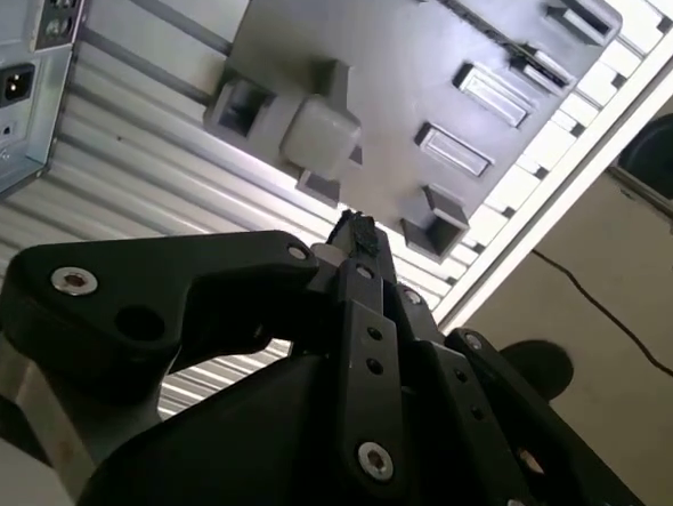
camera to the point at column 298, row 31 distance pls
29.7 cm.
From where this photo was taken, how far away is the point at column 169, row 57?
31.3 cm.
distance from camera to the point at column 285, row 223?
37.8 cm.
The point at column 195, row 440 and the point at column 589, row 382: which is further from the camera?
The point at column 589, row 382.
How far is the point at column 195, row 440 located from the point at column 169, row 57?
31.4 cm.
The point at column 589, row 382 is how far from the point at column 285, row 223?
162.3 cm.
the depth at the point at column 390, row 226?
37.2 cm.
